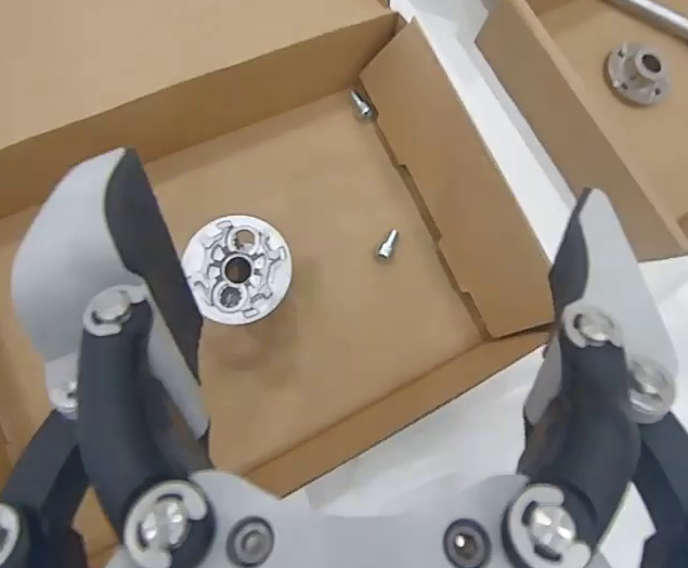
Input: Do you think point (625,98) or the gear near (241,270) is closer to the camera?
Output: The gear near (241,270).
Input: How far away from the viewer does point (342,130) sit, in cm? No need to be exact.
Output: Approx. 37 centimeters.
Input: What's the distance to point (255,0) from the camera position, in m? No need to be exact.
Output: Approx. 0.32 meters.
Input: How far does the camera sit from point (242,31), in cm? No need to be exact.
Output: Approx. 30 centimeters.
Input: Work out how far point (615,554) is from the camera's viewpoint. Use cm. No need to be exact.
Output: Approx. 36 centimeters.
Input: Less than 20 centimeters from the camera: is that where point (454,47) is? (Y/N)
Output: N.
